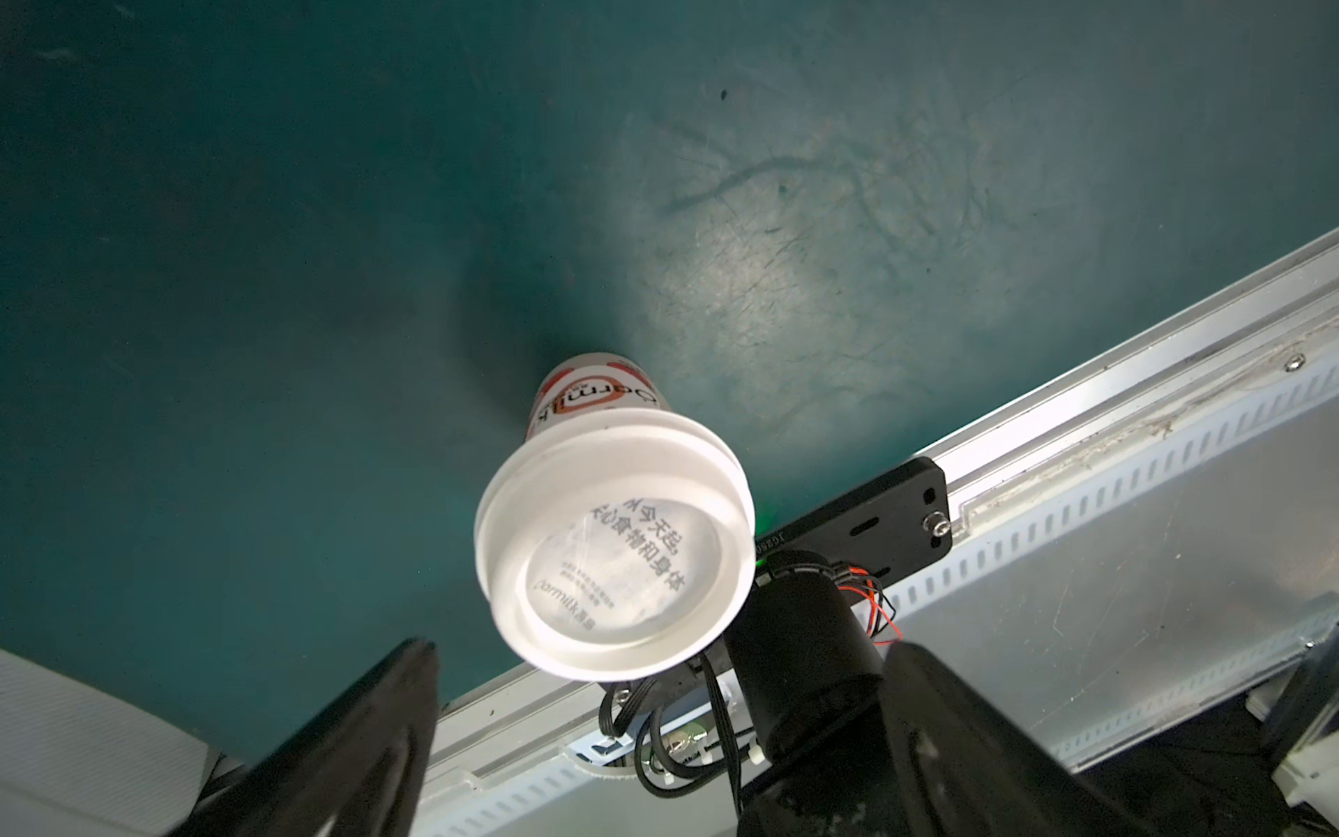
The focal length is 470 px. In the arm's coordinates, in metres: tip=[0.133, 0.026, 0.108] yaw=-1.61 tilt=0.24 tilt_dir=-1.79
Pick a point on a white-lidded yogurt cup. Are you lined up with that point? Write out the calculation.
White-lidded yogurt cup: pixel (616, 510)
Where the gripper would land: (644, 593)
Offset right in the picture ≈ -0.006 m
Offset up in the picture ≈ 0.025 m
Picture right, in the arm's axes = (cos(yaw), sin(yaw)) = (cos(-1.61), sin(-1.61)) = (-0.039, -0.999)
Picture up, in the arm's axes = (-sin(yaw), cos(yaw)) = (0.999, -0.039)
Move = offset right * picture right + offset up * picture up = -0.006 * (-0.039, -0.999) + 0.025 * (0.999, -0.039) = (0.025, 0.005) m
Target = tip + move = (0.133, 0.026) + (0.025, 0.005) = (0.158, 0.031) m
Length of the move = sqrt(0.025^2 + 0.005^2) = 0.025 m
Lined up (within 0.02 m)? 0.025 >= 0.02, so no
